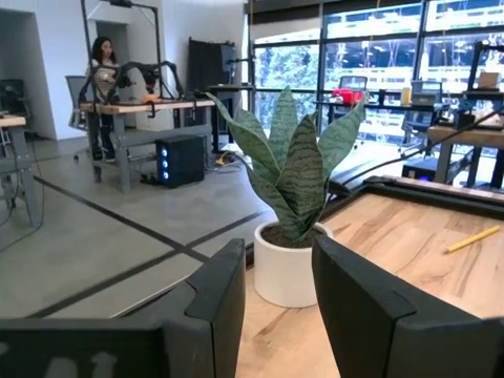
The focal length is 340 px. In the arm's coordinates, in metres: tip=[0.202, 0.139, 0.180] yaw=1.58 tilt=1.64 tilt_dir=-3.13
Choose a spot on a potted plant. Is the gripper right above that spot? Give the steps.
Potted plant: pixel (290, 210)
Spot straight below the gripper: below the image
Error right in the image ≈ 0.039 m
Error up in the image ≈ 0.255 m
Image right, in the arm's axes = (cos(yaw), sin(yaw)) = (cos(1.58), sin(1.58)) = (-0.009, 1.000)
Image up, in the arm's axes = (-sin(yaw), cos(yaw)) = (-1.000, -0.009)
Move = error right × image right + error up × image up = 0.039 × (-0.009, 1.000) + 0.255 × (-1.000, -0.009) = (-0.255, 0.037) m
Target = tip + move = (0.202, 0.139) + (-0.255, 0.037) = (-0.053, 0.176) m
Length of the move = √((-0.255)² + 0.037²) = 0.258 m
Lined up (within 0.02 m)? 0.258 ≥ 0.02, so no
